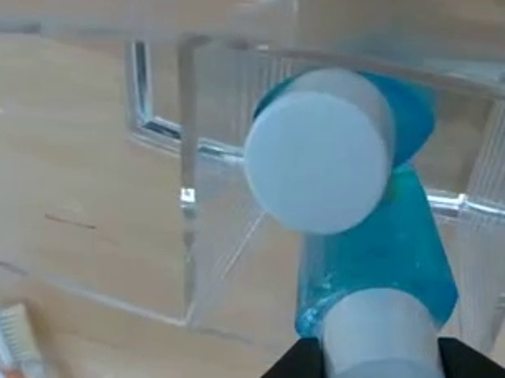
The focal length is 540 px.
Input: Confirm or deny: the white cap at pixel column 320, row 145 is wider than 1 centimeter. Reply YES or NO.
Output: YES
